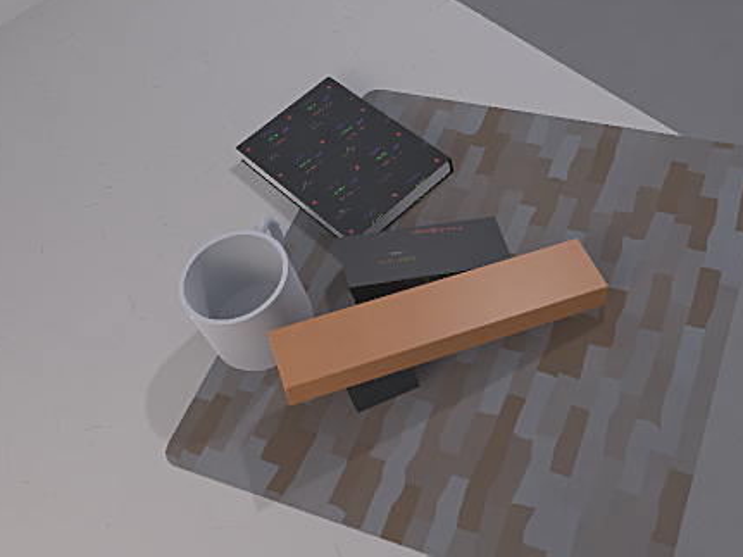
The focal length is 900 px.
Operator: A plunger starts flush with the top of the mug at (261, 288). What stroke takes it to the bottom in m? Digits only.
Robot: 0.067
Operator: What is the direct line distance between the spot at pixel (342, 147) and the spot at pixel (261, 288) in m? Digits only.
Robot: 0.155
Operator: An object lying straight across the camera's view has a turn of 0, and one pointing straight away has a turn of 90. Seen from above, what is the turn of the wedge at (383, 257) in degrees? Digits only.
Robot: 13
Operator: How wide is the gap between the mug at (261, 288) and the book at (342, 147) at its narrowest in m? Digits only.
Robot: 0.039
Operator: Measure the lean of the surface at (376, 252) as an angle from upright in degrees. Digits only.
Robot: 74
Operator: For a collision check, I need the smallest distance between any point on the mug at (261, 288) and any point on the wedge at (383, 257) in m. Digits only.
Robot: 0.037
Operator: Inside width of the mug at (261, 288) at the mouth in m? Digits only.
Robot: 0.079
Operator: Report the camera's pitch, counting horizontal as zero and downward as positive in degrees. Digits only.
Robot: 53
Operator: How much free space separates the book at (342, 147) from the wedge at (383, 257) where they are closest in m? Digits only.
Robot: 0.006
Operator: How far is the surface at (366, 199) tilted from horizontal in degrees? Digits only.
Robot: 0
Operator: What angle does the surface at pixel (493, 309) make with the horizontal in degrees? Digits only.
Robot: 10
